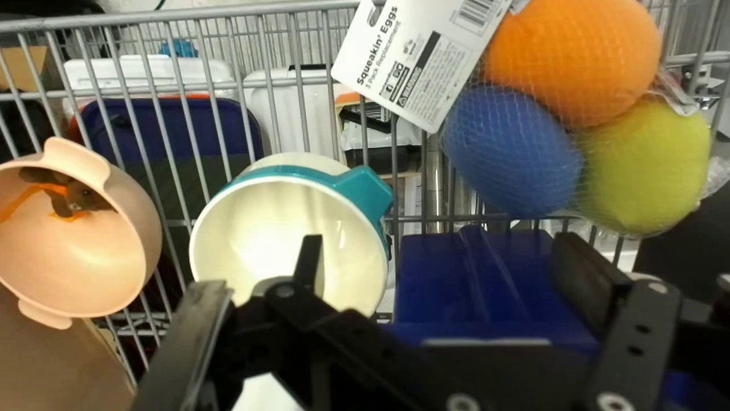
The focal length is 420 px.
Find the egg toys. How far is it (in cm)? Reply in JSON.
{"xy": [570, 103], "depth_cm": 21.2}
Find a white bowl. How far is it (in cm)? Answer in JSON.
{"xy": [271, 231], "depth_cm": 31.3}
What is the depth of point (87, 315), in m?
0.295
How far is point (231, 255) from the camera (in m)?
0.306
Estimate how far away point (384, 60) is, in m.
0.239
